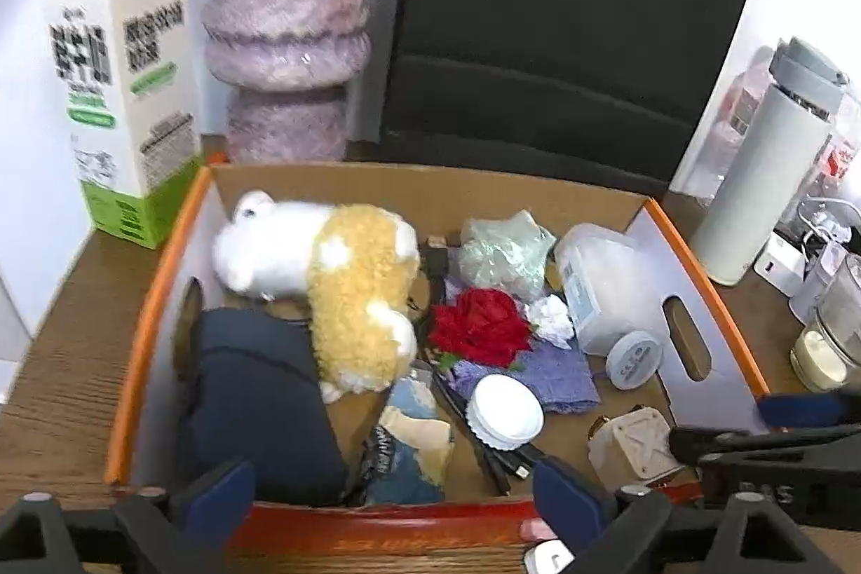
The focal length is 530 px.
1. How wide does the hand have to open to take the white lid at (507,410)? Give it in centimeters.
That'd be about 4.2 cm.
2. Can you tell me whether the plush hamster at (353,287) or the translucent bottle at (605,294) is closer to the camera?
The plush hamster.
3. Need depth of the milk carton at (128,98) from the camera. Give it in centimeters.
26.5 cm.
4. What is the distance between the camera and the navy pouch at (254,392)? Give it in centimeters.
Roughly 20.9 cm from the viewpoint.
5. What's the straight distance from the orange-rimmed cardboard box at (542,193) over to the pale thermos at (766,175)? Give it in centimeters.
Just about 20.5 cm.
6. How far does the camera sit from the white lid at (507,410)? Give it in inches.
10.7 in, roughly.
